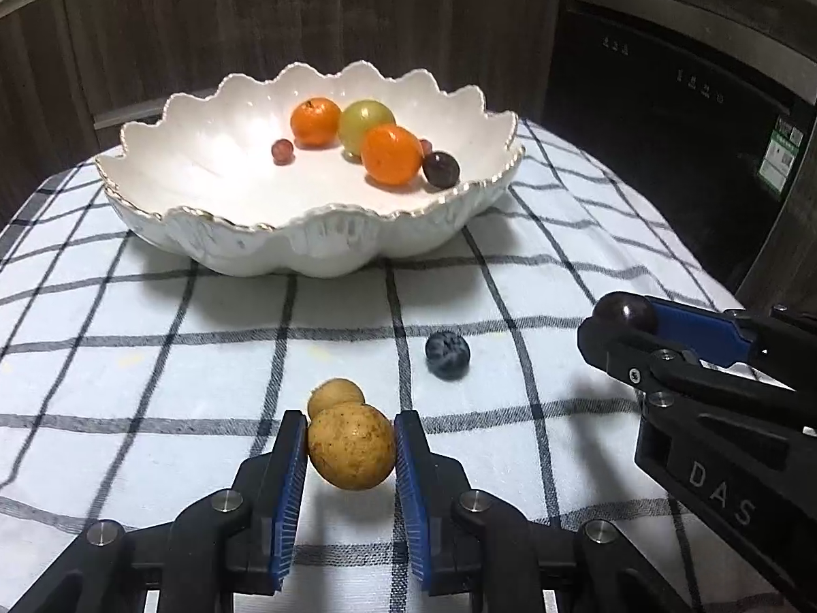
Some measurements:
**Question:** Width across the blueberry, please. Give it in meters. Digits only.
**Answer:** 0.021

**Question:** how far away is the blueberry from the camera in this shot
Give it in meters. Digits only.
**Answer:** 0.184

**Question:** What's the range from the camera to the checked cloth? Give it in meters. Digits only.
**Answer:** 0.191

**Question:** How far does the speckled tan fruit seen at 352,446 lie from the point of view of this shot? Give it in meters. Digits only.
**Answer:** 0.108

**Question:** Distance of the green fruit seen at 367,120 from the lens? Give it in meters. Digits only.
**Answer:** 0.301

